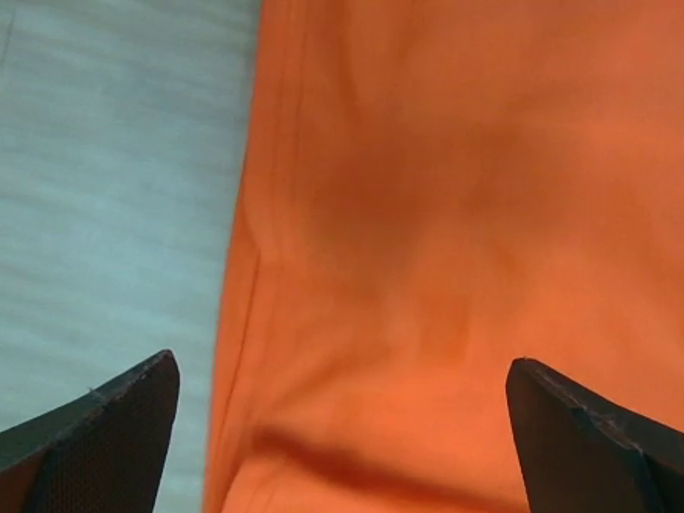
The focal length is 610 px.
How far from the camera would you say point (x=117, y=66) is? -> Its depth is about 21 cm.
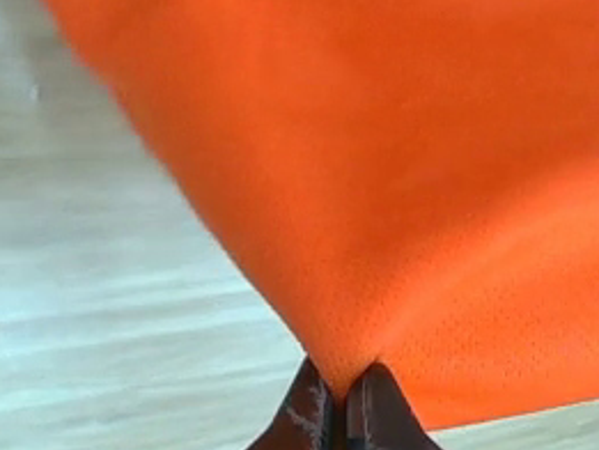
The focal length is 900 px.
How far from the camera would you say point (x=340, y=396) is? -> Its depth is about 13 cm.
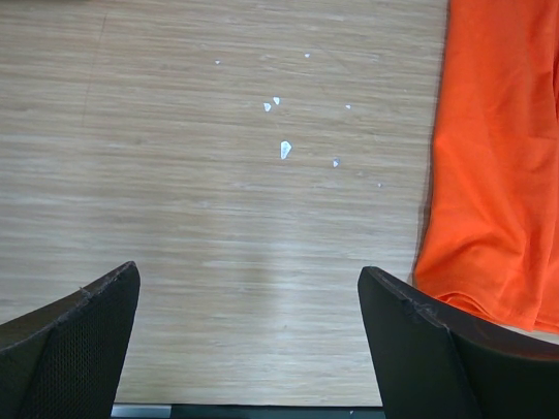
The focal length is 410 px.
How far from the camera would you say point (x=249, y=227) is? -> Its depth is about 35 cm.
